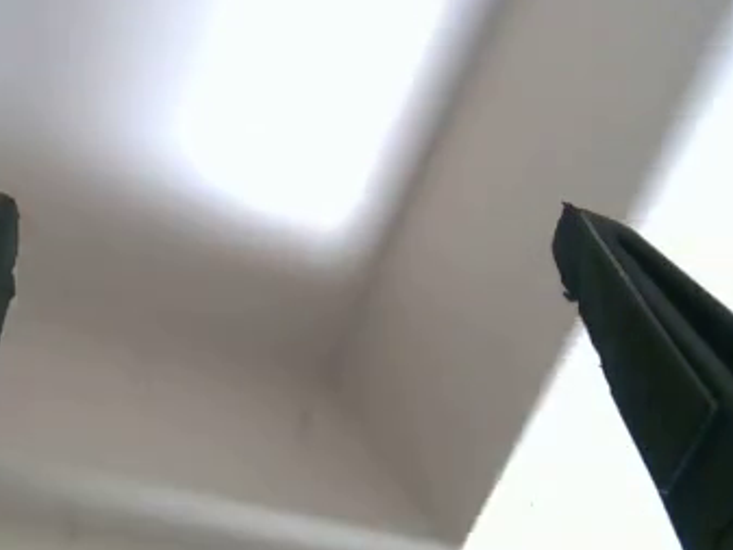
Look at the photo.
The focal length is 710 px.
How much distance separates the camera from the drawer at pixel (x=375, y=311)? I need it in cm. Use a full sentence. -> In this image, the depth of the drawer at pixel (x=375, y=311) is roughly 36.0 centimetres.
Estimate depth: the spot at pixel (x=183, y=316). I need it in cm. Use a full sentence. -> The camera sees the spot at pixel (x=183, y=316) at a depth of 34.5 centimetres.
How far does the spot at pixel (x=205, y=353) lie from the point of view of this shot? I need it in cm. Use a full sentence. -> By my estimate, the spot at pixel (x=205, y=353) is 34.5 centimetres from the camera.
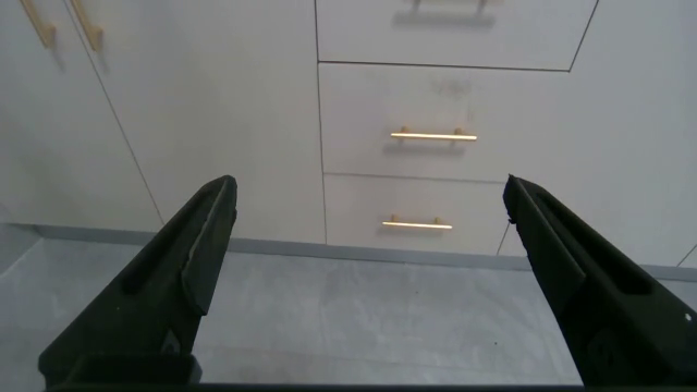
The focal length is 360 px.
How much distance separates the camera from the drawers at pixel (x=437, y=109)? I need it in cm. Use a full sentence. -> In this image, the depth of the drawers at pixel (x=437, y=109) is roughly 59.5 centimetres.
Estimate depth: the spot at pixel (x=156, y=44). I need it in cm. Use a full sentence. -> The camera sees the spot at pixel (x=156, y=44) at a depth of 57.5 centimetres.
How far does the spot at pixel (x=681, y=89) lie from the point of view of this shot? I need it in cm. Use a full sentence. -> By my estimate, the spot at pixel (x=681, y=89) is 54.5 centimetres from the camera.
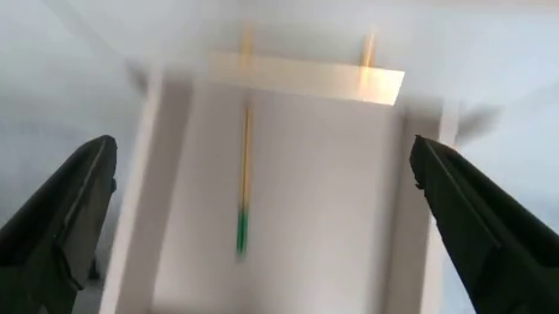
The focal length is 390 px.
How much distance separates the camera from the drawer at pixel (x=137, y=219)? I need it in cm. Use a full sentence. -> In this image, the depth of the drawer at pixel (x=137, y=219) is roughly 44.8 centimetres.
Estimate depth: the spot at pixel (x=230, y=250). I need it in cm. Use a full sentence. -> The camera sees the spot at pixel (x=230, y=250) at a depth of 57.0 centimetres.
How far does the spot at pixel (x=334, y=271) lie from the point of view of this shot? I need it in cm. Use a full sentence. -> By my estimate, the spot at pixel (x=334, y=271) is 56.2 centimetres from the camera.
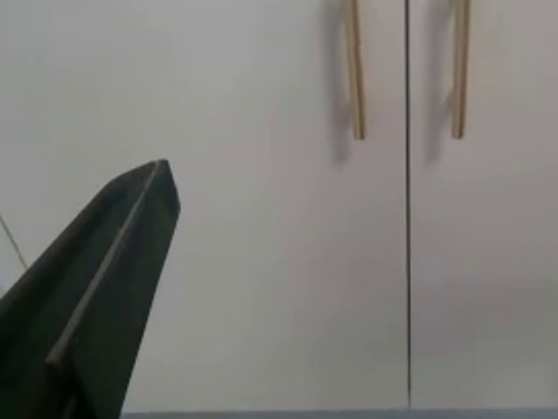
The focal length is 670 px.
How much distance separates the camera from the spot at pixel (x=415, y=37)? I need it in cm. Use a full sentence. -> In this image, the depth of the spot at pixel (x=415, y=37) is roughly 50.0 centimetres.
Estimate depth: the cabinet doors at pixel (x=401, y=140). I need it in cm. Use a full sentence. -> The camera sees the cabinet doors at pixel (x=401, y=140) at a depth of 56.8 centimetres.
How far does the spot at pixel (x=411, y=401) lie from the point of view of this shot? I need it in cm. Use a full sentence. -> By my estimate, the spot at pixel (x=411, y=401) is 83.6 centimetres from the camera.
